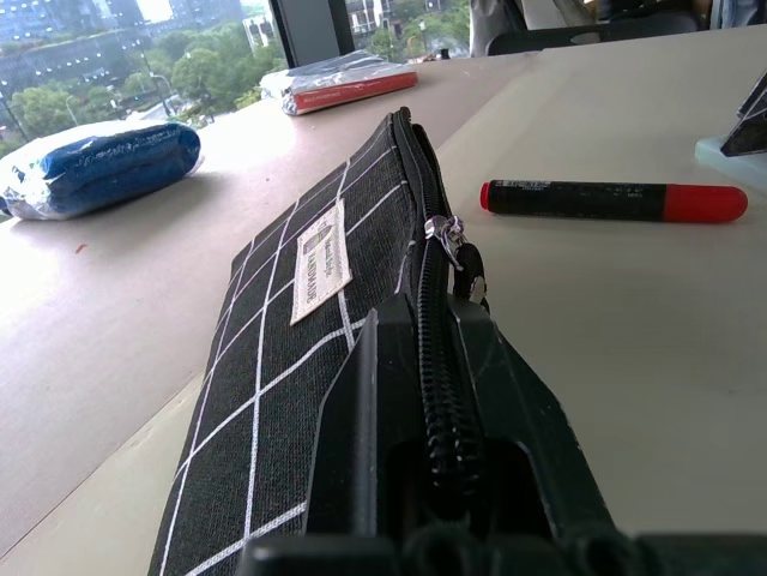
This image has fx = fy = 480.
**With the camera looking straight north, which compass direction, east or west, leads from the white label near (324, 273) toward the red marker near (605, 201)?**
East.

**If the white label near (324, 273) were spun around to face directly away from the red marker near (605, 201), which side of the picture would it be facing, left or right?**
Left.

